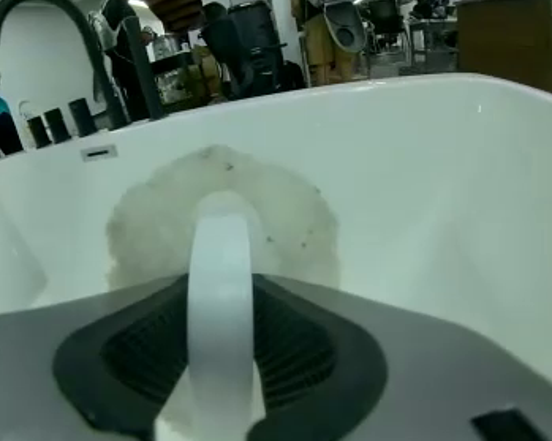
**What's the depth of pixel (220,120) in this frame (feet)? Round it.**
1 ft.

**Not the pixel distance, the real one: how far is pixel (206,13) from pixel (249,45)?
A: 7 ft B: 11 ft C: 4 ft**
C

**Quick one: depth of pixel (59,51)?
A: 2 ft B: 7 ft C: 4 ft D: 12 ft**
B

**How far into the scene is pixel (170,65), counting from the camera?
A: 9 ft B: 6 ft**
B

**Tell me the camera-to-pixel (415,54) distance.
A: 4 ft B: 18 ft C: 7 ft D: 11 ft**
C

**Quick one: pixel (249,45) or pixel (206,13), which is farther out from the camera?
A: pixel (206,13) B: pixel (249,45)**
B

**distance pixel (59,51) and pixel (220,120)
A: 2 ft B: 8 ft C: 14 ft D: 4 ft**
C

